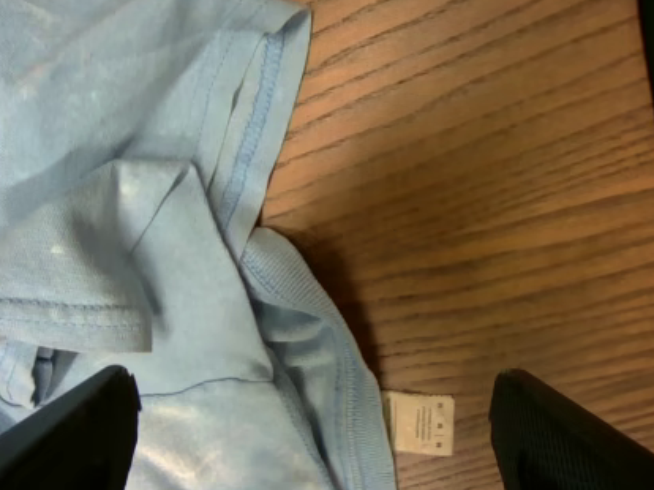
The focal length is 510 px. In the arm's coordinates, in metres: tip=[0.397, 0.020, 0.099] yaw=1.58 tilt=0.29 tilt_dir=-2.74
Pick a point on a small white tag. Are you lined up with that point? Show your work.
Small white tag: at (417, 414)
Where the gripper would land: (345, 254)
Offset right in the image ≈ 0.031 m
Offset up in the image ≈ -0.065 m
Image right, in the arm's axes = (cos(yaw), sin(yaw)) = (cos(1.58), sin(1.58)) = (-0.009, 1.000)
Image up, in the arm's axes = (-sin(yaw), cos(yaw)) = (-1.000, -0.009)
Move = offset right · image right + offset up · image up = 0.031 · (-0.009, 1.000) + (-0.065) · (-1.000, -0.009) = (0.065, 0.032) m
New position = tip + move = (0.397, 0.020) + (0.065, 0.032) = (0.462, 0.052) m
Distance to move = √(0.065² + 0.032²) = 0.072 m
Lined up (within 0.02 m)? 0.072 ≥ 0.02, so no
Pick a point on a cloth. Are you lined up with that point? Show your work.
Cloth: at (49, 138)
Where the gripper would land: (345, 254)
Offset right in the image ≈ -0.100 m
Offset up in the image ≈ 0.044 m
Image right, in the arm's axes = (cos(yaw), sin(yaw)) = (cos(1.58), sin(1.58)) = (-0.009, 1.000)
Image up, in the arm's axes = (-sin(yaw), cos(yaw)) = (-1.000, -0.009)
Move = offset right · image right + offset up · image up = -0.100 · (-0.009, 1.000) + 0.044 · (-1.000, -0.009) = (-0.043, -0.100) m
New position = tip + move = (0.397, 0.020) + (-0.043, -0.100) = (0.354, -0.080) m
Distance to move = √((-0.043)² + (-0.100)²) = 0.109 m
Lined up (within 0.02 m)? 0.109 ≥ 0.02, so no
